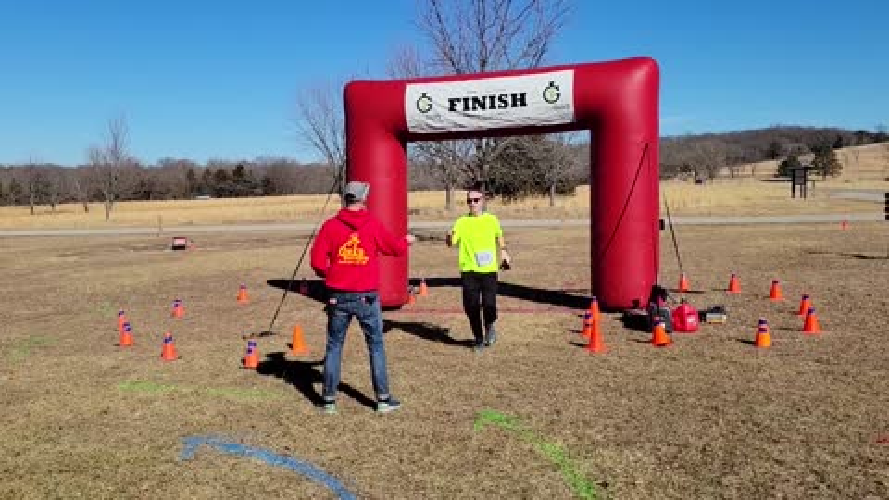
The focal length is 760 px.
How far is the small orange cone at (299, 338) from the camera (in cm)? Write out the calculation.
Edges: (296, 324), (299, 355)
Actual span ≈ 37.2 cm
Span in pixels = sqrt((299 - 296)^2 + (355 - 324)^2) = 31 px
Distance from the camera = focal length * actual span / span in pixels = 760 * 37.2 / 31 = 912.0 cm
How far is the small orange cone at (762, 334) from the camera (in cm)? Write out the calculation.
Edges: (765, 318), (762, 348)
Actual span ≈ 33.6 cm
Span in pixels = sqrt((765 - 762)^2 + (348 - 318)^2) = 30 px
Distance from the camera = focal length * actual span / span in pixels = 760 * 33.6 / 30 = 851.2 cm
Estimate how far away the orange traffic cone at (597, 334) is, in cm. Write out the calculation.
Edges: (596, 321), (591, 352)
Actual span ≈ 36.2 cm
Span in pixels = sqrt((596 - 591)^2 + (352 - 321)^2) = 31 px
Distance from the camera = focal length * actual span / span in pixels = 760 * 36.2 / 31 = 887.5 cm
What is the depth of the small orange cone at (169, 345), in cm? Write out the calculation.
Edges: (168, 332), (168, 361)
Actual span ≈ 32.8 cm
Span in pixels = 361 - 332 = 29 px
Distance from the camera = focal length * actual span / span in pixels = 760 * 32.8 / 29 = 859.6 cm
